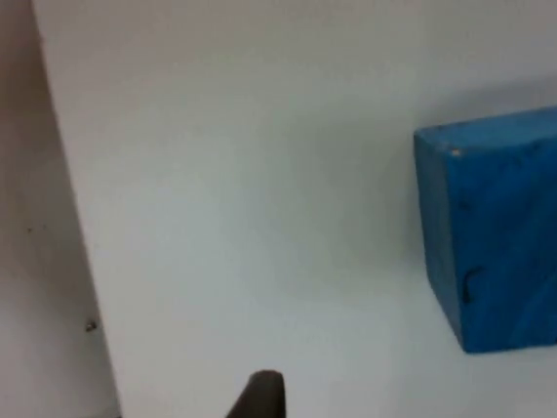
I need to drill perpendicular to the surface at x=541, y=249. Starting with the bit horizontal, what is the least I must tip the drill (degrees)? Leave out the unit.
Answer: 87
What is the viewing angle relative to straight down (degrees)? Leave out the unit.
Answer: 13
